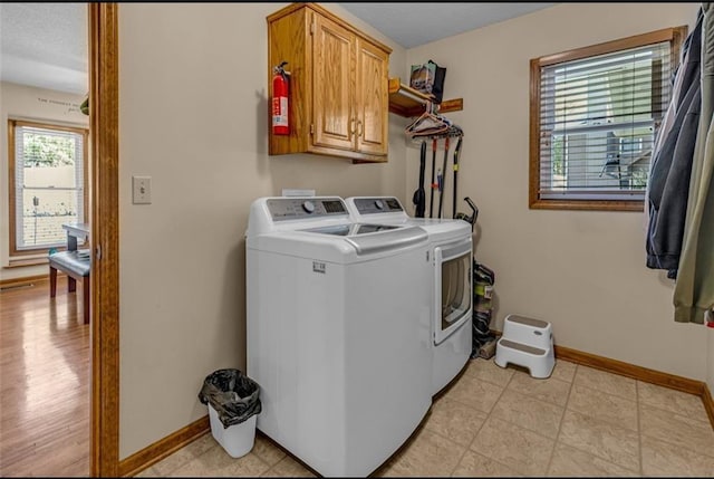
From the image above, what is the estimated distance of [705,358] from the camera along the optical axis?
6.57 ft

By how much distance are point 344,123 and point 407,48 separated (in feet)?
4.73

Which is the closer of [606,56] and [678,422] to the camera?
[678,422]

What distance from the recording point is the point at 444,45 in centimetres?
276

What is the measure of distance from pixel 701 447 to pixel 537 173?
1.63m

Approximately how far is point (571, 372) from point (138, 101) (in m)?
2.71

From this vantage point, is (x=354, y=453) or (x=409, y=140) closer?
(x=354, y=453)

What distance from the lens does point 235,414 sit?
1.43 meters

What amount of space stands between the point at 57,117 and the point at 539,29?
5.21 meters

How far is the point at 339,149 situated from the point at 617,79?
1.73m

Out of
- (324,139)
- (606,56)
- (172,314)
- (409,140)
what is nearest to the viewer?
(172,314)

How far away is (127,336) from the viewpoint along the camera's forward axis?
55.4 inches

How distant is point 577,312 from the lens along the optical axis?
2375 millimetres

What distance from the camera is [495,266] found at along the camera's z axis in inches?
105

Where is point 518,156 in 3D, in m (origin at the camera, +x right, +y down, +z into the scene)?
(1.12, -0.57, 2.50)

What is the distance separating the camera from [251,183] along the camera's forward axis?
183cm

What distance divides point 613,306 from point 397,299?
1.65 metres

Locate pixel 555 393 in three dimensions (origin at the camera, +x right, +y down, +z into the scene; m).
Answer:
(1.08, 0.84, 1.97)

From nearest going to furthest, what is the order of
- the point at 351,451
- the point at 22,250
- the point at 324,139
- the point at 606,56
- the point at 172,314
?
the point at 351,451, the point at 172,314, the point at 324,139, the point at 606,56, the point at 22,250

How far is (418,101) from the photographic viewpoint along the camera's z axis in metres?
2.68

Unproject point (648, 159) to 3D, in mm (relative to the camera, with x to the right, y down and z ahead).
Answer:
(1684, -464, 2080)

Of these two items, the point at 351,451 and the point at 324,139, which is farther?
the point at 324,139

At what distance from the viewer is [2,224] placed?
4043 mm
